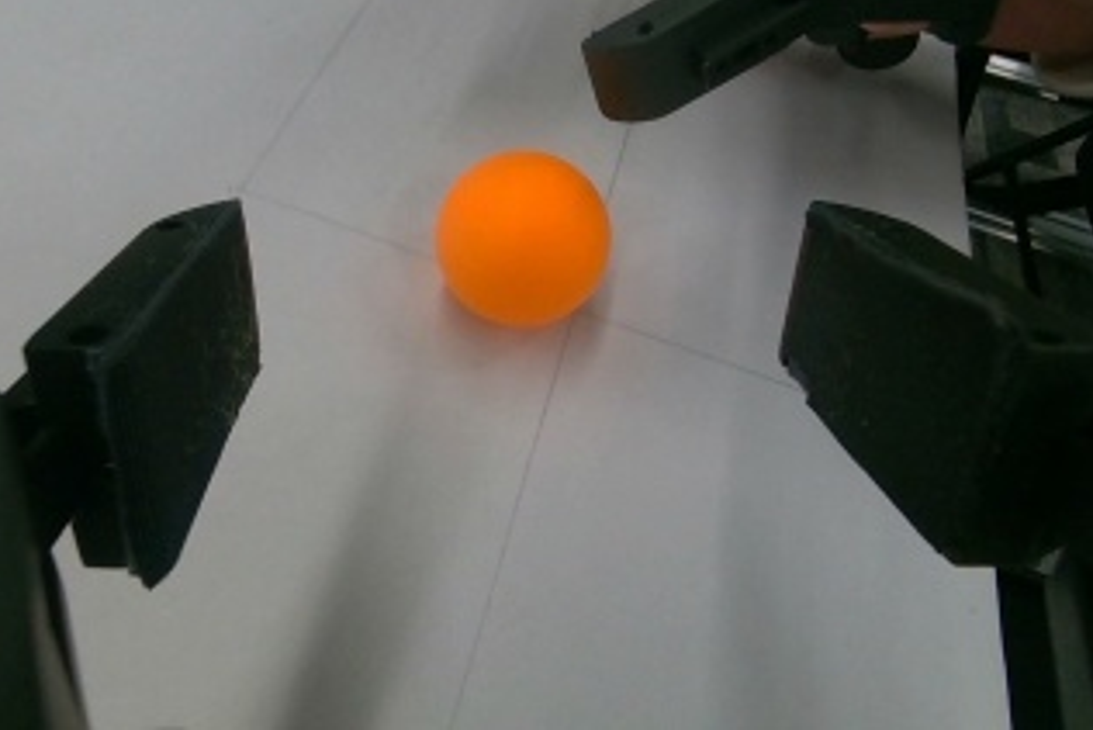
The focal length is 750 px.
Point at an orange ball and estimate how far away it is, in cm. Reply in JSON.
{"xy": [520, 219], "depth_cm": 15.8}
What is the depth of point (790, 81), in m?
0.256
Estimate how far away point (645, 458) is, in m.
0.172
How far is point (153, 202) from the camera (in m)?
0.190
